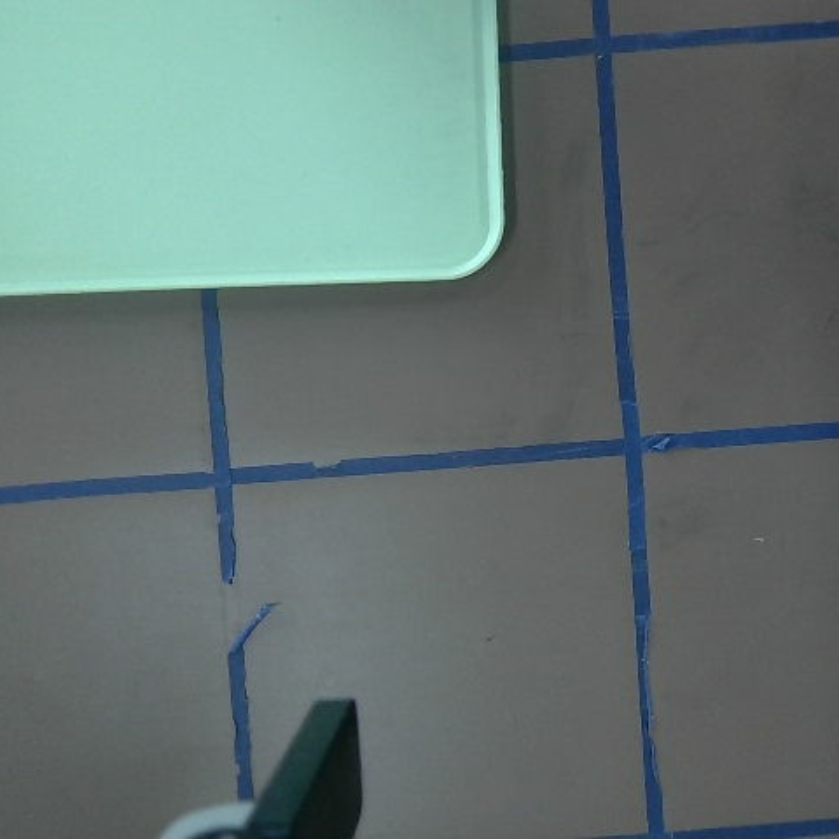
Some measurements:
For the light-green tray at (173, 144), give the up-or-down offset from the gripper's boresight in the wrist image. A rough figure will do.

7 in up

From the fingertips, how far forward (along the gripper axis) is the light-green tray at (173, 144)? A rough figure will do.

13 in

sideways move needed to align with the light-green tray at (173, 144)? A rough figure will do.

9 in to the left

